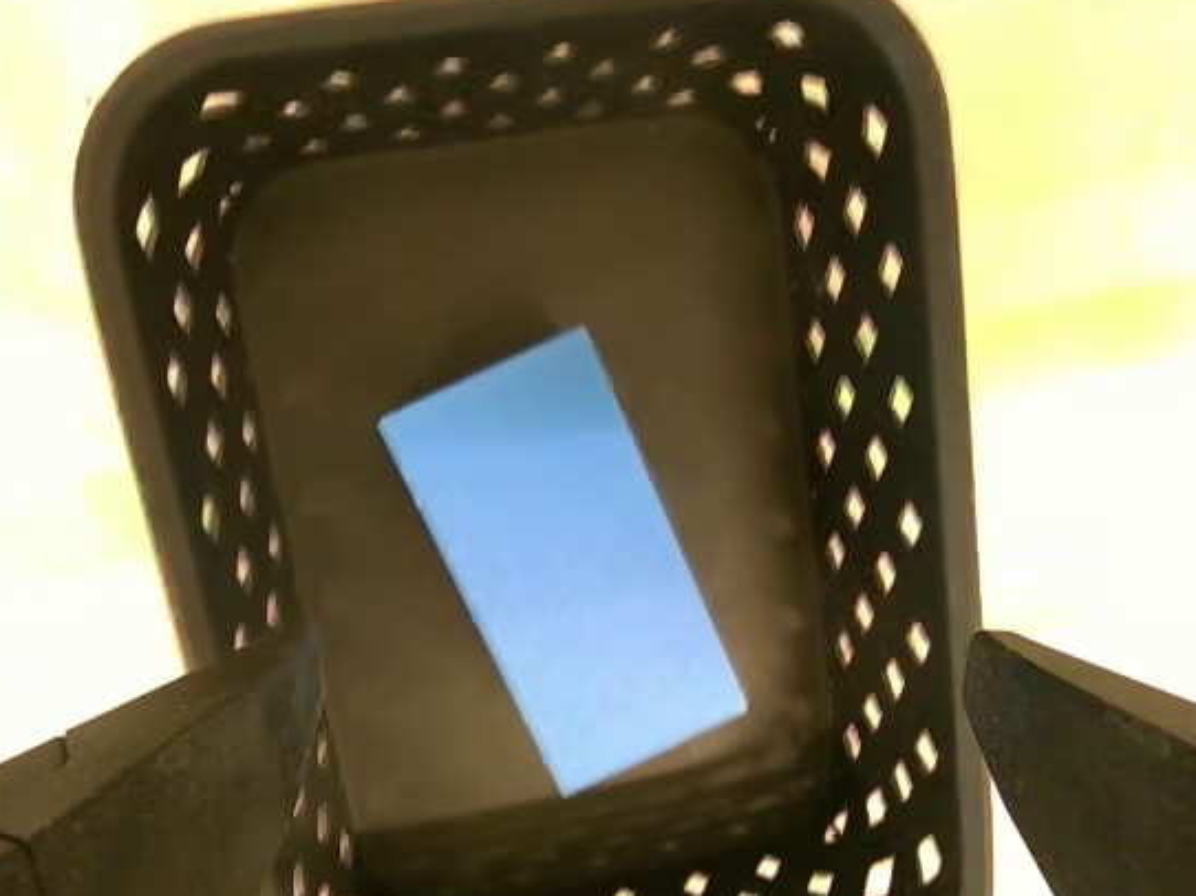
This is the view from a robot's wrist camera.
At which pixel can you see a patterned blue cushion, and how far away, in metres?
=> I don't see the patterned blue cushion anywhere in the frame.
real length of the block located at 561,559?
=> Looks like 0.079 m.
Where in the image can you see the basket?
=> 921,539
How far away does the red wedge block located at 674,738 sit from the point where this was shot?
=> I don't see a red wedge block.
